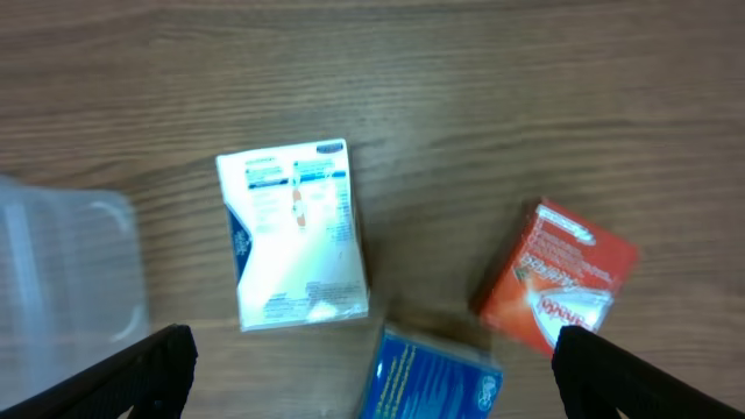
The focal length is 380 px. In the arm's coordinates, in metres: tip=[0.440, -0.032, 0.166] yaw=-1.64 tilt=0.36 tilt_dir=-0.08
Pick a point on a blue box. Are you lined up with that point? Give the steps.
Blue box: pixel (435, 378)
Spot straight below the gripper: (369, 242)
Offset right in the picture ≈ 0.042 m
Offset up in the picture ≈ -0.082 m
Picture right, in the arm's axes = (cos(yaw), sin(yaw)) = (cos(-1.64), sin(-1.64)) = (-0.069, -0.998)
Picture up, in the arm's axes = (-sin(yaw), cos(yaw)) = (0.998, -0.069)
Move = offset right × picture right + offset up × picture up = 0.042 × (-0.069, -0.998) + (-0.082) × (0.998, -0.069) = (-0.085, -0.036) m
Goal = tip + move = (0.440, -0.032) + (-0.085, -0.036) = (0.355, -0.068) m
Length of the move = √((-0.085)² + (-0.036)²) = 0.092 m
Lined up (within 0.02 m)? 0.092 ≥ 0.02, so no
